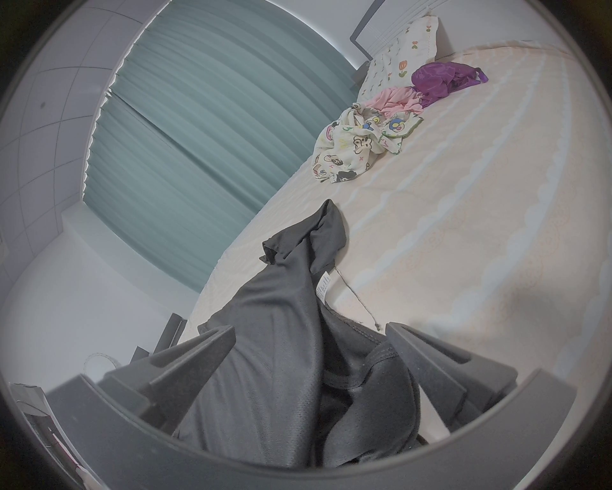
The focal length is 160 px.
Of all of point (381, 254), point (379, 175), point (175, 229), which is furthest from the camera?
point (175, 229)

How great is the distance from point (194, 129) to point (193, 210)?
0.832m

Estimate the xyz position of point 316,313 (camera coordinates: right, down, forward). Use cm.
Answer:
(1.1, 6.9, 16.0)

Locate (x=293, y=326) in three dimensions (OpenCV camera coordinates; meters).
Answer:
(-0.014, 0.092, 0.175)

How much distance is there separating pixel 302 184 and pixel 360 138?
39.9cm

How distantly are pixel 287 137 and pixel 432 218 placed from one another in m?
1.516

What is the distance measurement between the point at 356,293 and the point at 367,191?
0.550 ft

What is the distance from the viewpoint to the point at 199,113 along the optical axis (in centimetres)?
107.5

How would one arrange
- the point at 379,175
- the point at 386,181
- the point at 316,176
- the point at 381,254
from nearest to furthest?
1. the point at 381,254
2. the point at 386,181
3. the point at 379,175
4. the point at 316,176

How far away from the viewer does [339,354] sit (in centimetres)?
12.1

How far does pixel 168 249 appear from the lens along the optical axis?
179.4 cm

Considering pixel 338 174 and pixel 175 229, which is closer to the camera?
pixel 338 174

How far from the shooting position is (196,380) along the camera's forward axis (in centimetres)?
5.1

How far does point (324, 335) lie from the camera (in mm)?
143

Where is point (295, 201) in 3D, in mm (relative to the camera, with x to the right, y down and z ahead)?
(-34, -148, 553)

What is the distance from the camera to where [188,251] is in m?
1.846

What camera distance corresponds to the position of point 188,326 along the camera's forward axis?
75.6cm

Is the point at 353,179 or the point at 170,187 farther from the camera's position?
the point at 170,187

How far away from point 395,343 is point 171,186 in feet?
6.860

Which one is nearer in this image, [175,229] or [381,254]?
[381,254]

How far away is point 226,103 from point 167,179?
0.973m

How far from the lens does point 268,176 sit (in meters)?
1.479

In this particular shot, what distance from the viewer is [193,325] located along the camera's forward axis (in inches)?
26.60
